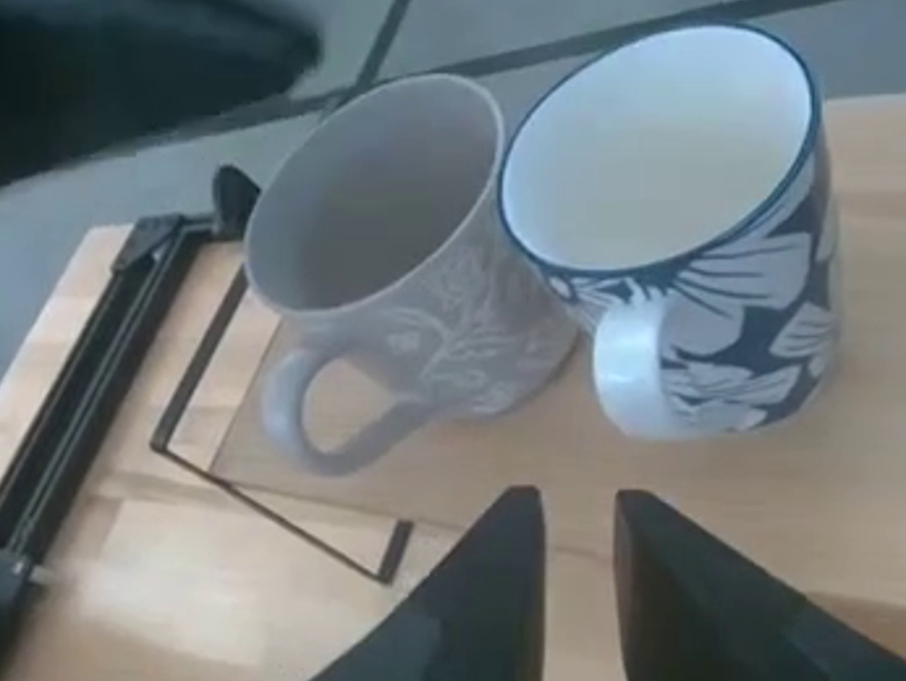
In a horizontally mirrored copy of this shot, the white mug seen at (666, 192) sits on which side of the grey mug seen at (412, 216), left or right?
left
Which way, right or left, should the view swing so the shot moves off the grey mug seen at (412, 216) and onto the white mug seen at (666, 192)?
right
